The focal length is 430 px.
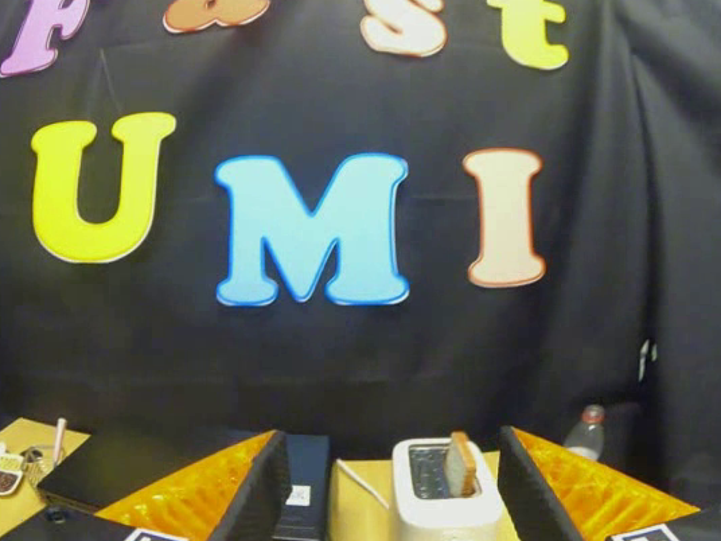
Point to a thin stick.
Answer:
(58, 438)

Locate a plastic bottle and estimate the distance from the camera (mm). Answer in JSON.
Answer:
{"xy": [588, 432], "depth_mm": 709}

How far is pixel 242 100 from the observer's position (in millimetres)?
778

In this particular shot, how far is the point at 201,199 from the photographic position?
77.8 cm

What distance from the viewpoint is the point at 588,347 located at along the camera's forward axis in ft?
2.780

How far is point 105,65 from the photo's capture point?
718 mm

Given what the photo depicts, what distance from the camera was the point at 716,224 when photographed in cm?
66.0

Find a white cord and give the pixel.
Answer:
(362, 483)

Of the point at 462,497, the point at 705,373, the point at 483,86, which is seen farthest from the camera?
the point at 483,86

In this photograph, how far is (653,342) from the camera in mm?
768

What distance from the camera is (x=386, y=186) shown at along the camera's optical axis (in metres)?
0.827

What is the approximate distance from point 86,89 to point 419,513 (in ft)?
3.428

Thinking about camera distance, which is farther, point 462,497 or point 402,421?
point 402,421

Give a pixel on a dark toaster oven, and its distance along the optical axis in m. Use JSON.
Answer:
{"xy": [297, 534], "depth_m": 0.351}

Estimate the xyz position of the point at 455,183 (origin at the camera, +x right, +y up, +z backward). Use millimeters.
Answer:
(189, 200, -843)

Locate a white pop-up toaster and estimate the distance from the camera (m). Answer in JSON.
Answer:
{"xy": [445, 528], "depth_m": 0.390}

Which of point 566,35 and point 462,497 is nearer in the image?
point 462,497

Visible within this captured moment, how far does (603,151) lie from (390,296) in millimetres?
610

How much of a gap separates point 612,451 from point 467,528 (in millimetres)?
644

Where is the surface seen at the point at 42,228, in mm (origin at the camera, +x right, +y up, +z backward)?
(-667, 92, -713)

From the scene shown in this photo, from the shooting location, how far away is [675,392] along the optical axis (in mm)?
682

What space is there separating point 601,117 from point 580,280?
445 mm
